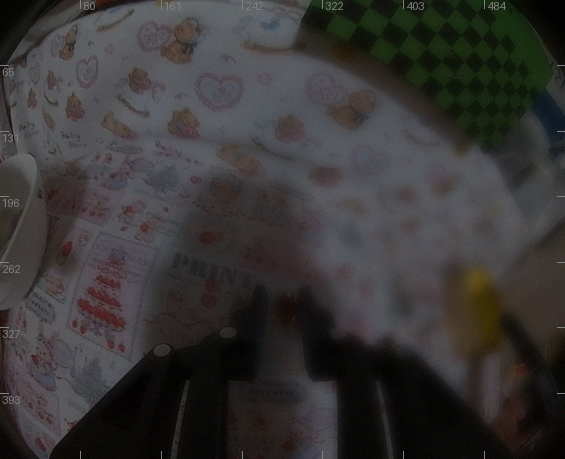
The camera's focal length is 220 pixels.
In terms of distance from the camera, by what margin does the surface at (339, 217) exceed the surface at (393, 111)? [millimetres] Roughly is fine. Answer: ~80 mm
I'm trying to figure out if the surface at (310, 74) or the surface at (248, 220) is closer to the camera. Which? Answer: The surface at (310, 74)
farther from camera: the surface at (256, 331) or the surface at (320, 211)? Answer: The surface at (320, 211)
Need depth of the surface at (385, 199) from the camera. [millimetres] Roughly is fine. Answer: ~202 mm
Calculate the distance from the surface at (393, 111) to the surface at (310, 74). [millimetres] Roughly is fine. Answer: ~66 mm
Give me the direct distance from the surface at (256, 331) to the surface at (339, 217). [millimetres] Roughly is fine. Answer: ~151 mm
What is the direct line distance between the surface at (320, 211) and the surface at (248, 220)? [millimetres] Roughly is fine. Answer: ~71 mm
